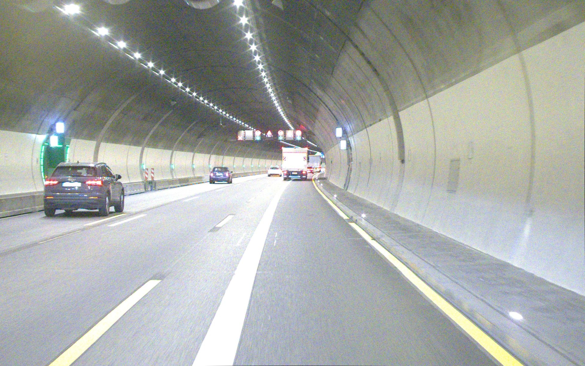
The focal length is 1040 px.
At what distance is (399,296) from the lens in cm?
1241

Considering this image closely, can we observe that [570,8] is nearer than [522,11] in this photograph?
Yes

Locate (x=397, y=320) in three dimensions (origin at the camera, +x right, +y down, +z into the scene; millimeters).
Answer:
(1084, 1416, 10593)

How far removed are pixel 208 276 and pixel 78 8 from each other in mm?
26686

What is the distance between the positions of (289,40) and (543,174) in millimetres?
32088

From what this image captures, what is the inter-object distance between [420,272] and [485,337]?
5589 millimetres

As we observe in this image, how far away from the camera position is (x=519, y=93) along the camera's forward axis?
51.8ft

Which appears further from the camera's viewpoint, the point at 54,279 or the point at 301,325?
the point at 54,279

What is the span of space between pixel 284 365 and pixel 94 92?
51.8 m

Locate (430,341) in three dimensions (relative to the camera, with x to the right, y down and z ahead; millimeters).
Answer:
(1245, 1431, 9273)

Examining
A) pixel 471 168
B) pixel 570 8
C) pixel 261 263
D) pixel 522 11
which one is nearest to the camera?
pixel 570 8

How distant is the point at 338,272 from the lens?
1501 centimetres

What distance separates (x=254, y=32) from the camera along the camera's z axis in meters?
47.9

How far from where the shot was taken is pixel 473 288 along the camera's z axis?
12528 mm

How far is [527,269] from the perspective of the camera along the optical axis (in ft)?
46.3

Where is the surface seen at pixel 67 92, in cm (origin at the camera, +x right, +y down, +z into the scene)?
(-1134, -436, 5297)

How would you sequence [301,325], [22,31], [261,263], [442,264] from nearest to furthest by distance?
1. [301,325]
2. [442,264]
3. [261,263]
4. [22,31]

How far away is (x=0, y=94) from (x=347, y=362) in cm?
3729

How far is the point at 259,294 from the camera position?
41.8ft

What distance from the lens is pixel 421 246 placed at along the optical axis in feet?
61.4

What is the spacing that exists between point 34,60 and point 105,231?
2100 centimetres

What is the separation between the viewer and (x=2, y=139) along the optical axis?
154 feet

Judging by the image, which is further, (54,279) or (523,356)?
(54,279)
